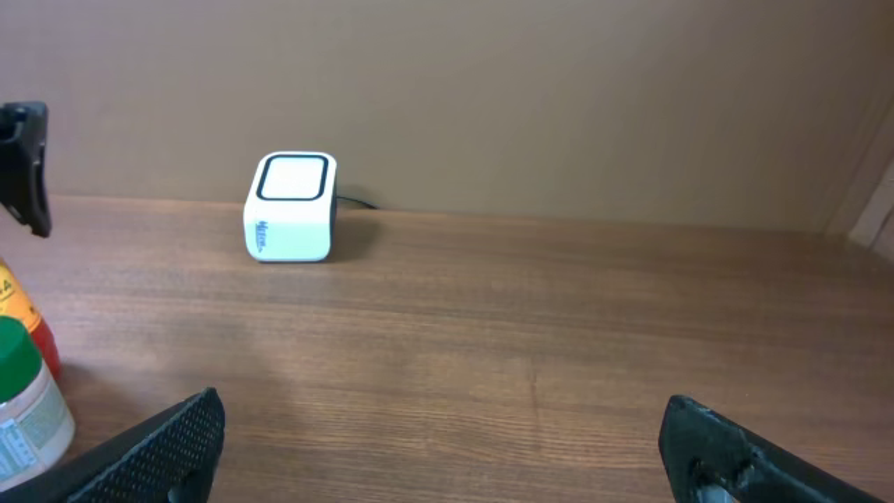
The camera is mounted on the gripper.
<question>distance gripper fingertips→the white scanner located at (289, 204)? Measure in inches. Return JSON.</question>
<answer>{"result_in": 16.7}</answer>
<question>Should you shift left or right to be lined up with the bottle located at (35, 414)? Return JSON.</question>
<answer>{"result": "left"}</answer>
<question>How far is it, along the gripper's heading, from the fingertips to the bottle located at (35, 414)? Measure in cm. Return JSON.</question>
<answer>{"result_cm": 10.6}</answer>
